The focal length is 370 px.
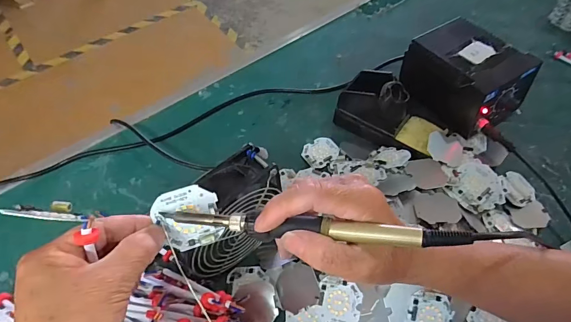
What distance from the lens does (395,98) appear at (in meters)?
0.470

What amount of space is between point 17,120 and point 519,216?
175.5 cm

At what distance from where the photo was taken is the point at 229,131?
539mm

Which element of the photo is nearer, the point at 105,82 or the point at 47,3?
the point at 105,82

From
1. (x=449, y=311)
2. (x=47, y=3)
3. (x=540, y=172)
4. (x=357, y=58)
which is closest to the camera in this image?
(x=449, y=311)

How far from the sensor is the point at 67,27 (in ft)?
7.182

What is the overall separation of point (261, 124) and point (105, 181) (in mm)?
215

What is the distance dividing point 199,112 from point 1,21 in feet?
6.476

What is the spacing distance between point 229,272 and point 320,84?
0.315 metres

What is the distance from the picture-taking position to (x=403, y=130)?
49.3 centimetres

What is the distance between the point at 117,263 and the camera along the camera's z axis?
236mm

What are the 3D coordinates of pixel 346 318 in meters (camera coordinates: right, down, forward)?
(0.059, 0.151, 0.345)

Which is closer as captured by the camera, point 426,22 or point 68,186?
point 68,186

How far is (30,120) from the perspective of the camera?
5.111ft

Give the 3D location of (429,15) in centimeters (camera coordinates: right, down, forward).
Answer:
(26.7, -26.7, 67.5)

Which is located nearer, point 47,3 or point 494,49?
point 494,49

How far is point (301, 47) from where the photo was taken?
625mm

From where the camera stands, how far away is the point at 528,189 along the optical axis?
1.462ft

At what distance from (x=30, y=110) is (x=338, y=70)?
1462mm

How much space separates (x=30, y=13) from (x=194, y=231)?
7.439 ft

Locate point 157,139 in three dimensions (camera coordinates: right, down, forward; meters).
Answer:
(-0.172, -0.028, 0.533)

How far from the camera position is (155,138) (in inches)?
21.10

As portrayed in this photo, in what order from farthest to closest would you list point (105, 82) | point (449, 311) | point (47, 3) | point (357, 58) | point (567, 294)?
point (47, 3)
point (105, 82)
point (357, 58)
point (449, 311)
point (567, 294)
